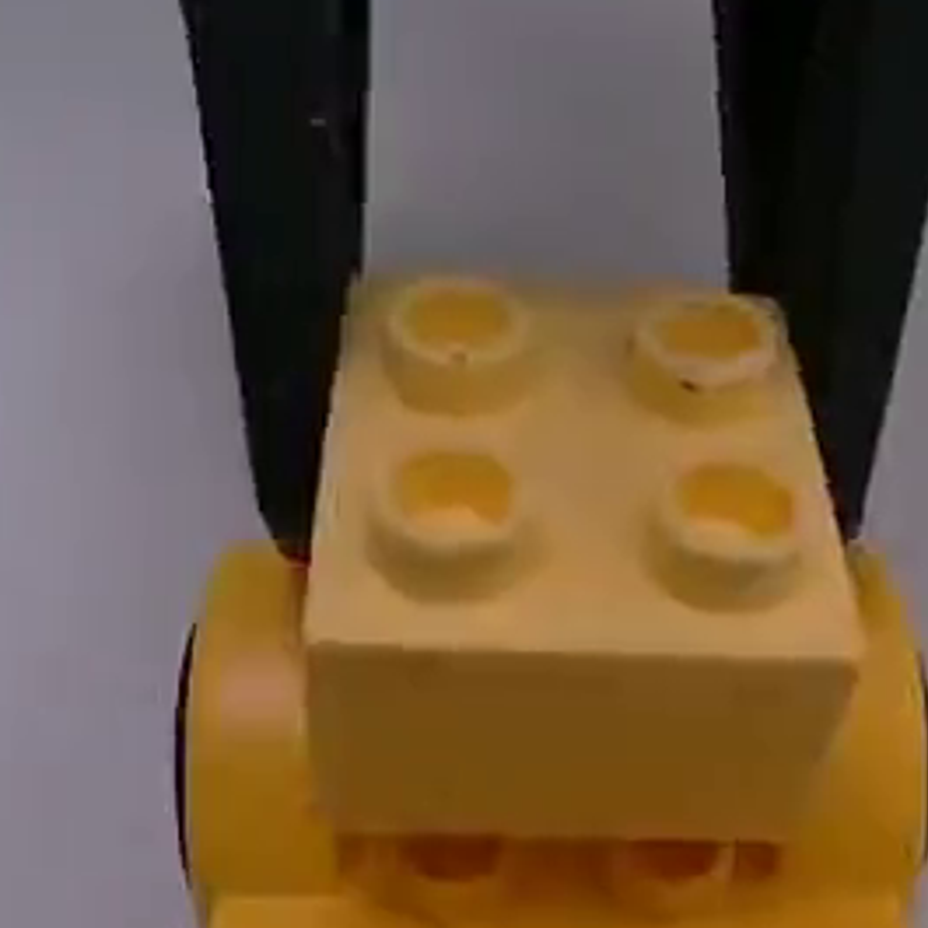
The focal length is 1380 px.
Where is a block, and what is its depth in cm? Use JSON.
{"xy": [579, 618], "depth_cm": 8.1}
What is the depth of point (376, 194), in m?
0.212
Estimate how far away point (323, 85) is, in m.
0.088
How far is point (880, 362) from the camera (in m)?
0.098
